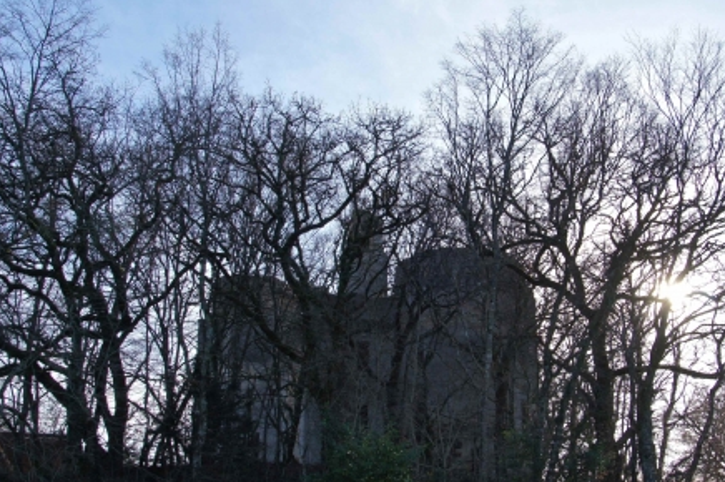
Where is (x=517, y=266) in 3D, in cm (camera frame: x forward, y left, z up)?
(2827, -499, -82)

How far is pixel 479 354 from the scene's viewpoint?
28191 mm

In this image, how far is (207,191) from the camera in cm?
2726

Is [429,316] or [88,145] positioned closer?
[88,145]

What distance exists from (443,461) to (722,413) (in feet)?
41.8

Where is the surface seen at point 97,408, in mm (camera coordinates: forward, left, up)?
(25273, 7247, -4613)

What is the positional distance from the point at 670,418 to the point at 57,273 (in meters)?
20.1

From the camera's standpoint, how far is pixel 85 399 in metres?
24.9

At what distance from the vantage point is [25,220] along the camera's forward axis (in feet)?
79.1

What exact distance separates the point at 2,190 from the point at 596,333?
56.6 feet

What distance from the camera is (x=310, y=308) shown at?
2765cm

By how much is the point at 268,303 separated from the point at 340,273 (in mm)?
2446

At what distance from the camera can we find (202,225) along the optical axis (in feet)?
89.2

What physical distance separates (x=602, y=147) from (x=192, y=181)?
12.6 meters

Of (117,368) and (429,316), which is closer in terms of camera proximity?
(117,368)

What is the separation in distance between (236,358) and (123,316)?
11.9ft

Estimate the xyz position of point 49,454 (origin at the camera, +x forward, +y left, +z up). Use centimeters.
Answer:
(2433, 822, -566)

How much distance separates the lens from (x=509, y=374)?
28011 mm

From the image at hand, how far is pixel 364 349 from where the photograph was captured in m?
29.0

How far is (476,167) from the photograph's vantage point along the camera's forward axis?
91.5 feet
